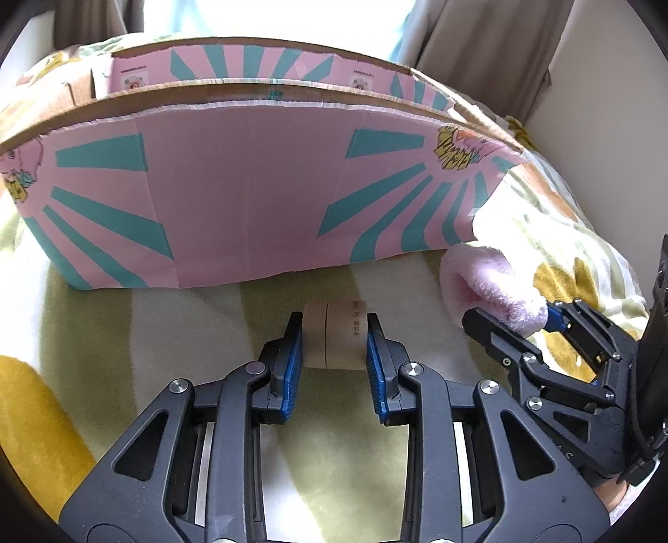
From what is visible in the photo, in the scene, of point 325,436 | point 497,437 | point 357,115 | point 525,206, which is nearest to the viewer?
point 497,437

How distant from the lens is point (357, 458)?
0.330ft

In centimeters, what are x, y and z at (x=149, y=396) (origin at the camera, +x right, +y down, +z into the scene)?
(-9.1, 6.9, 8.8)

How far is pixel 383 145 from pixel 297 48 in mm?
168

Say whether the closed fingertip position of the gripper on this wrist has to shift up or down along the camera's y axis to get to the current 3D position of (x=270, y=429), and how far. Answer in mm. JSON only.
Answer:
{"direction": "down", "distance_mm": 50}

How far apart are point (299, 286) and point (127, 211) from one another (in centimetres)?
10.4

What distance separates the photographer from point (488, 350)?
117 mm

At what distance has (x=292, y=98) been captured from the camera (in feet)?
0.23

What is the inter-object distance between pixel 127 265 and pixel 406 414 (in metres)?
0.14

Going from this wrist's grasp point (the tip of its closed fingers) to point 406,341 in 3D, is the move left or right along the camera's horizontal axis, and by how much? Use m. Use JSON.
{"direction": "right", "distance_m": 0.046}

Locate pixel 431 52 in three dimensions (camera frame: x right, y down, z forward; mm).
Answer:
(375, -791, 721)

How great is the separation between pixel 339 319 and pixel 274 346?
0.099ft

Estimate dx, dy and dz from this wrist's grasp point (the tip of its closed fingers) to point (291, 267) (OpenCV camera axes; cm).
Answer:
(-2.4, -2.8, 1.2)

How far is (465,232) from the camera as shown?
0.20m

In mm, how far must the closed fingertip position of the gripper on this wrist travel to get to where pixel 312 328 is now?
26

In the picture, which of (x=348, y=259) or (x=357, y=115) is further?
(x=348, y=259)

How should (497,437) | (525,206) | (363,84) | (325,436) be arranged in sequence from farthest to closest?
1. (525,206)
2. (363,84)
3. (325,436)
4. (497,437)

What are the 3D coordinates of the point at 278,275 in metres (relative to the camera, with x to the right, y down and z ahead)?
(-0.034, 0.012, 0.154)

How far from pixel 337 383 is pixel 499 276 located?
11.0 cm

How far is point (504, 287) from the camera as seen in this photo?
0.12 m

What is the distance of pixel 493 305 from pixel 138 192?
17.8cm

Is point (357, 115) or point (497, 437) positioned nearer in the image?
point (497, 437)

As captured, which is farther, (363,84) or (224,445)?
(363,84)

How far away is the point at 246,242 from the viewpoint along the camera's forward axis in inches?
4.59

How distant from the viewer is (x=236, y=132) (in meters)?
0.07

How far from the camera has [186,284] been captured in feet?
0.40

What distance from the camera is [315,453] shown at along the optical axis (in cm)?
9.9
